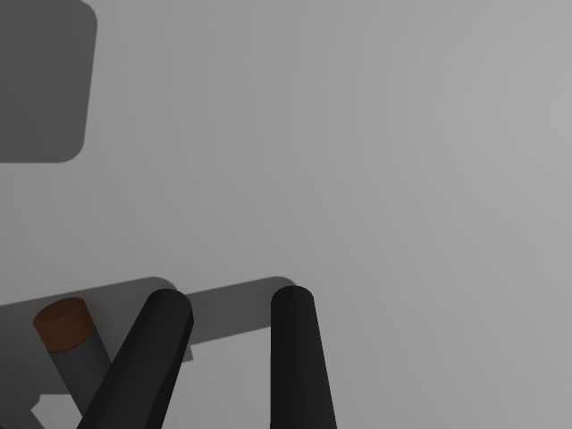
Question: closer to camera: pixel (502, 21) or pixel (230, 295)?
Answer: pixel (502, 21)

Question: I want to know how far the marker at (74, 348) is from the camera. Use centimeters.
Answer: 9.6

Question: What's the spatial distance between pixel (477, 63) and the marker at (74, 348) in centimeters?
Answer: 14.2

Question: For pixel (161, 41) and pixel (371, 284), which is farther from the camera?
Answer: pixel (371, 284)

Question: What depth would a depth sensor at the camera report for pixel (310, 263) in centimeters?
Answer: 9.9

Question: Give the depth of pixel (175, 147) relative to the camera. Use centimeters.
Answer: 8.5

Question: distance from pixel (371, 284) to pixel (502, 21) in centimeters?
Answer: 7.9

